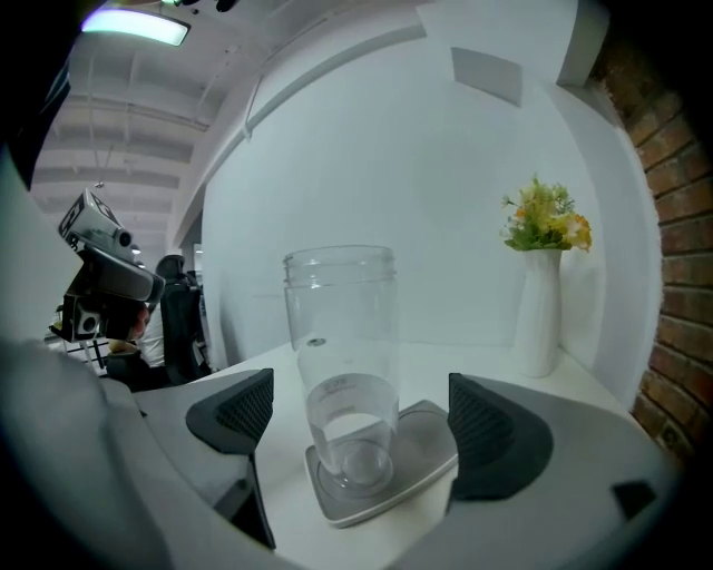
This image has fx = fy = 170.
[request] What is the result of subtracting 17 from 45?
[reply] Subtracting 17 from 45 gives 28.
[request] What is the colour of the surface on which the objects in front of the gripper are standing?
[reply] The objects are standing on a white surface.
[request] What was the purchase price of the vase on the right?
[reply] The price of the vase cannot be determined from the photo.
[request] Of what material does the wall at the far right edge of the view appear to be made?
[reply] Reddish-brown brick
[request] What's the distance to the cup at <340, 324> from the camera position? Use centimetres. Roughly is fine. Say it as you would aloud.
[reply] nine centimetres
